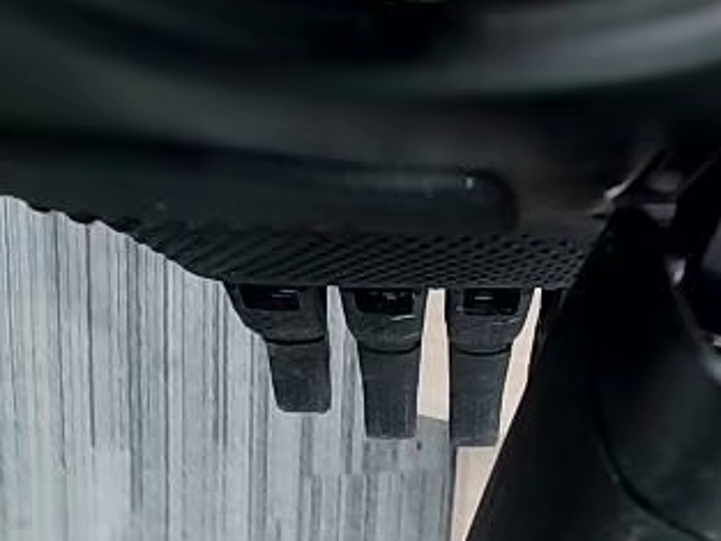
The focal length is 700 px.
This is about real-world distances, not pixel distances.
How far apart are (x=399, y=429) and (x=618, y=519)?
0.430 feet

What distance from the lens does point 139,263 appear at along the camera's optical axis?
2.155 feet

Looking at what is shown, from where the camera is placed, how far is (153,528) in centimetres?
67.8

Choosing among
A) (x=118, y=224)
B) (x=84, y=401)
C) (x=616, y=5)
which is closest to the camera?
(x=616, y=5)

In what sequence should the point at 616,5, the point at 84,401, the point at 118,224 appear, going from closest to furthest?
the point at 616,5 < the point at 118,224 < the point at 84,401

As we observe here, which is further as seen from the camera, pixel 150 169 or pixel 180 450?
pixel 180 450

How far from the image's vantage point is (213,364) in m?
0.69

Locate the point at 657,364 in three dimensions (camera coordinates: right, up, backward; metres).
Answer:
(0.023, -0.007, -0.051)

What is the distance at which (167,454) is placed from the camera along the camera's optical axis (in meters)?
0.68

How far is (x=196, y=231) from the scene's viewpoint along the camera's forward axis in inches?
3.37

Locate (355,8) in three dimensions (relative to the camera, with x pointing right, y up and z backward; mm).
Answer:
(0, 17, -51)

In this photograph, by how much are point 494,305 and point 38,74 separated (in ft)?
0.23

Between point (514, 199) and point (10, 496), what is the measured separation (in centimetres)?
68.5

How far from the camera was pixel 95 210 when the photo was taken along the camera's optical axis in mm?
73

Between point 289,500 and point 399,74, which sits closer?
point 399,74

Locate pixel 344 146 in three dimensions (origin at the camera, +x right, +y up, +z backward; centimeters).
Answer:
(-0.1, 0.9, -5.9)

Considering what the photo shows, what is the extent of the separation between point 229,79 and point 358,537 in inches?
30.73

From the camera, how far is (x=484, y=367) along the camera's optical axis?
142mm

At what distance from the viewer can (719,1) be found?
1.84 inches

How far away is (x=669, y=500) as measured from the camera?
0.168ft

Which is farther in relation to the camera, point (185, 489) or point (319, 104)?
point (185, 489)

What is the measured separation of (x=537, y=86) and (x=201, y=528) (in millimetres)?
724

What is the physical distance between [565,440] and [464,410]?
102 millimetres
